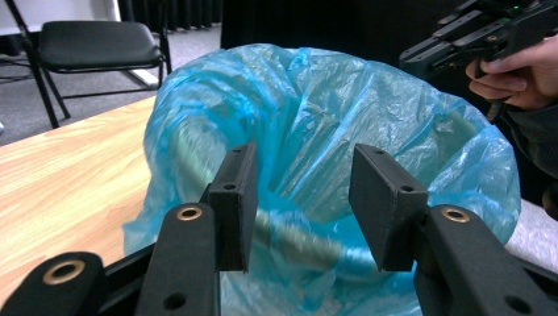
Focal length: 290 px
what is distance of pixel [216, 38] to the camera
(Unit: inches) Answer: Maybe 95.0 in.
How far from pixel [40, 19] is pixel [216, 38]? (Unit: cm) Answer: About 123.8 cm, straight-line.
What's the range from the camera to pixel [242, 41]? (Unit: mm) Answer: Estimated at 1494 mm.
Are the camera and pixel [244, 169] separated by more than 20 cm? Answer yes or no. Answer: no
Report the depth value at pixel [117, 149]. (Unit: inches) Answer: Somewhere near 16.0 in.
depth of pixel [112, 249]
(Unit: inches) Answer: 11.7 in, roughly.
